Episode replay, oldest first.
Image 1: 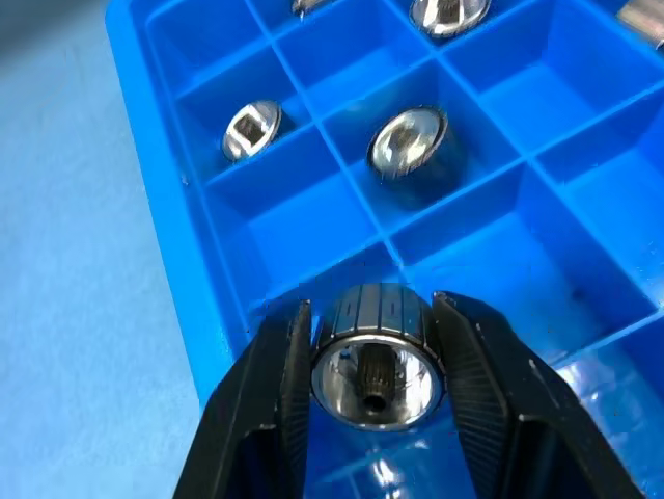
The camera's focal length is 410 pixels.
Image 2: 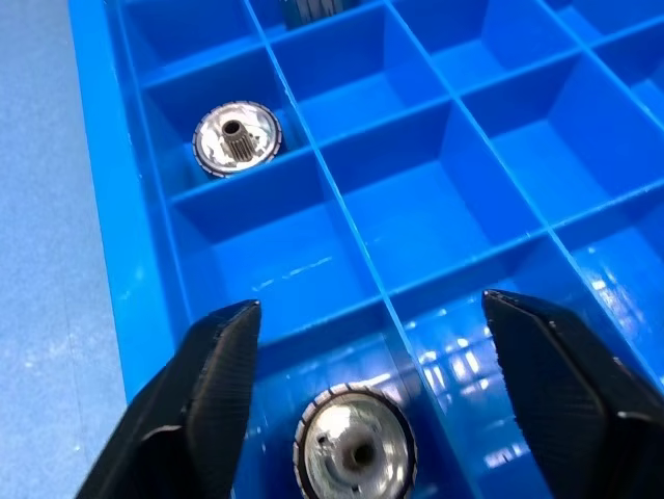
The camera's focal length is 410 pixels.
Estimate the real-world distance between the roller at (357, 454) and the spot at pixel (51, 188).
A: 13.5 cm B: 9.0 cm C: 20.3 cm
C: 20.3 cm
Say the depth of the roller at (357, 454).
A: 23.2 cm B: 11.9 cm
B: 11.9 cm
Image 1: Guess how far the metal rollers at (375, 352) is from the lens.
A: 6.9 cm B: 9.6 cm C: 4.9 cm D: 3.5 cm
B: 9.6 cm
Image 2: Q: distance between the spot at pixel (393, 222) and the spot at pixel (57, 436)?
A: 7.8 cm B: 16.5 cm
B: 16.5 cm
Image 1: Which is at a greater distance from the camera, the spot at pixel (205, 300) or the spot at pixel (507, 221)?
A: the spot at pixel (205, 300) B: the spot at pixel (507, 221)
B: the spot at pixel (507, 221)
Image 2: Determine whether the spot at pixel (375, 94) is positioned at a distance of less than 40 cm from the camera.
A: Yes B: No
A: Yes
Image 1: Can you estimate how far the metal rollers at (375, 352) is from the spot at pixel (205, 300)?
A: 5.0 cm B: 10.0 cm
A: 5.0 cm
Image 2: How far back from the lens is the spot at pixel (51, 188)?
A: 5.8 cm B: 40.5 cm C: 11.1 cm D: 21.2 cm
D: 21.2 cm
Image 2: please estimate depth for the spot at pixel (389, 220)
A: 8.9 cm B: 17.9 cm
B: 17.9 cm
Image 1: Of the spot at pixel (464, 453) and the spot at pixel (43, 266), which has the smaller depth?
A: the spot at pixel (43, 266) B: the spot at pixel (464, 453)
B: the spot at pixel (464, 453)
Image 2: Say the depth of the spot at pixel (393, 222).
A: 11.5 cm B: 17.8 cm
B: 17.8 cm
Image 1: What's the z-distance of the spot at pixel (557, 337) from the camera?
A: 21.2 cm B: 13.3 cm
B: 13.3 cm
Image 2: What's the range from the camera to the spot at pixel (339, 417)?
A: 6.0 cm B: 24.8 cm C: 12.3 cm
C: 12.3 cm
